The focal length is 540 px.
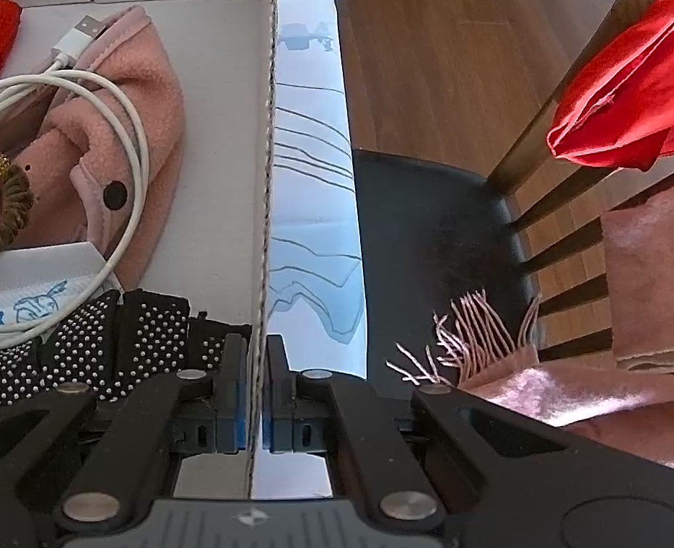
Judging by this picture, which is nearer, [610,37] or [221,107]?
[221,107]

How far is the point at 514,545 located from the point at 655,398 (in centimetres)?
36.5

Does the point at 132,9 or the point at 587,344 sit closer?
the point at 132,9

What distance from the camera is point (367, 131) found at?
1.054 metres

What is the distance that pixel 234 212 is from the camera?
23.1cm

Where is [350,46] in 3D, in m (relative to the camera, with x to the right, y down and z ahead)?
(0.040, -0.496, 1.114)

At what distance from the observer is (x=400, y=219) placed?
22.25 inches

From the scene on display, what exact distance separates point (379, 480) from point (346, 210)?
180 mm

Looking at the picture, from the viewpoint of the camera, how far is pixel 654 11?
316mm

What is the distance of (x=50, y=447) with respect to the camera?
0.065m

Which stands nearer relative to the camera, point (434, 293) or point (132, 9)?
point (132, 9)

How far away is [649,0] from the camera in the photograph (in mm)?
320

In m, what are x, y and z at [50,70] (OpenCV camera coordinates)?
(-0.115, -0.082, 0.185)

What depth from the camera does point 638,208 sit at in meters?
0.379

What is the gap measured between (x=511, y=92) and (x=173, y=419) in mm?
1218

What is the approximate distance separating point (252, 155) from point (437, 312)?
34.3 cm

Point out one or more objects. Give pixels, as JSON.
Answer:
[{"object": "cardboard box", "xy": [268, 99]}, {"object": "white cable", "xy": [19, 200]}]

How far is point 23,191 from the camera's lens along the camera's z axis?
17.7 centimetres
